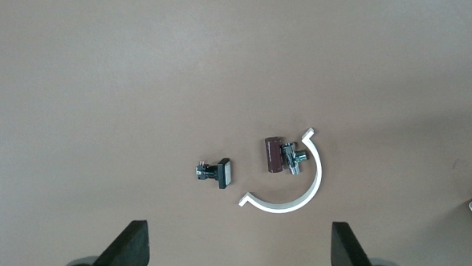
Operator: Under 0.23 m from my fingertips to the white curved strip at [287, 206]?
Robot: No
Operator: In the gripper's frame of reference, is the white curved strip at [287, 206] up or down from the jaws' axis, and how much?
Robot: 0.136 m down
